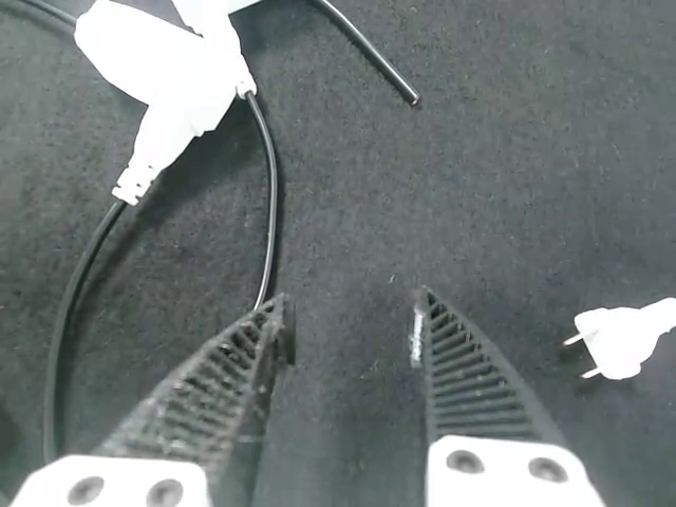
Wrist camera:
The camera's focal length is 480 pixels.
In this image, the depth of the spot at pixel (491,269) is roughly 171 mm.
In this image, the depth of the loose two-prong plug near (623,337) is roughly 155 mm.
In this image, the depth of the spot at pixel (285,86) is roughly 183 mm.
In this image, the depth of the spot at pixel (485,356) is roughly 103 mm.
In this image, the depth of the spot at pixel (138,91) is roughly 163 mm.
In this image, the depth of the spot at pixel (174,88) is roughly 155 mm.
